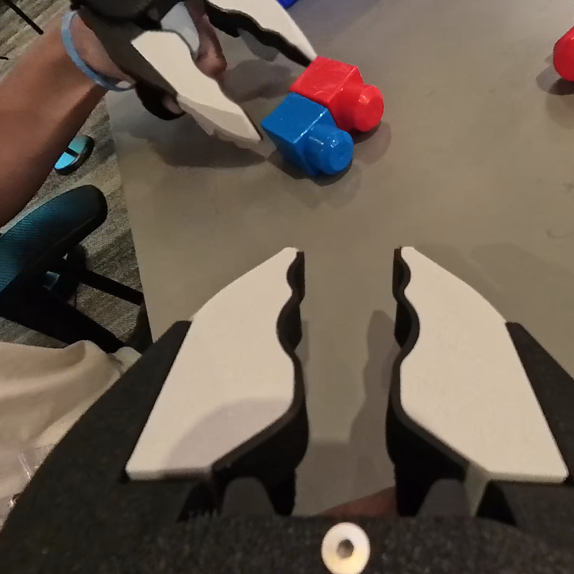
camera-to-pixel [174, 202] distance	32.0 centimetres.
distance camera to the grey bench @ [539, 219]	17.2 centimetres.
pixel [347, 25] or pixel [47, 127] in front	Pixel [347, 25].
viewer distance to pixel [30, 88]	36.1 centimetres.
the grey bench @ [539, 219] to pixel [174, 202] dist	25.7 centimetres.
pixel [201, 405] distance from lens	7.6 centimetres.
